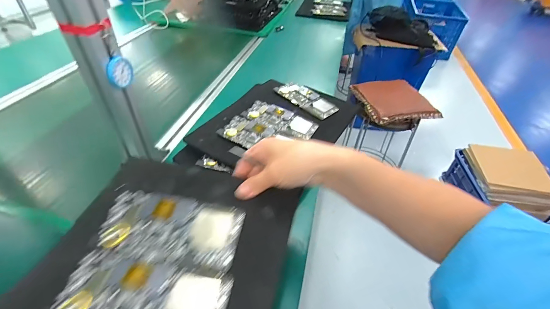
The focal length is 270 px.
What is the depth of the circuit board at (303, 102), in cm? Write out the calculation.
Opposite edges: (282, 85), (332, 114)
True span ≈ 14.0 cm
Apparent span = √((332 - 282)² + (114 - 85)²) = 58 px
Distance = focal length · true span / apparent span = 270 · 14.0 / 58 = 65.2 cm
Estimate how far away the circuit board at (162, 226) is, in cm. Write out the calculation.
Opposite edges: (102, 223), (237, 245)
True span ≈ 15.3 cm
Apparent span = √((237 - 102)² + (245 - 223)²) = 137 px
Distance = focal length · true span / apparent span = 270 · 15.3 / 137 = 30.2 cm
